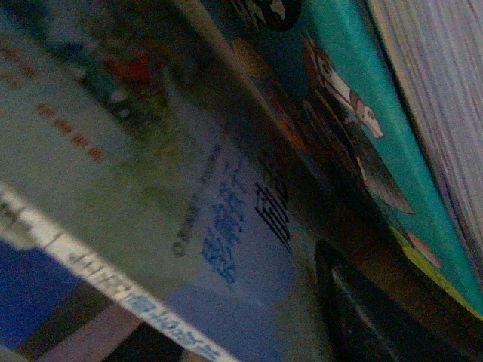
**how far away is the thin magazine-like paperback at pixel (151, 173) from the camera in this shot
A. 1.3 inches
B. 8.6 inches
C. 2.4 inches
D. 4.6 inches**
C

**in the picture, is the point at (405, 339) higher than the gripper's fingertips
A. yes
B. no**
B

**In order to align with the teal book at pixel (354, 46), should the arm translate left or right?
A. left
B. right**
B

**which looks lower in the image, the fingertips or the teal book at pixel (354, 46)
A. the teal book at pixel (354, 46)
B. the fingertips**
B

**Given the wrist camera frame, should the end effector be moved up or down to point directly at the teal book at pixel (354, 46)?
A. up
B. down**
A

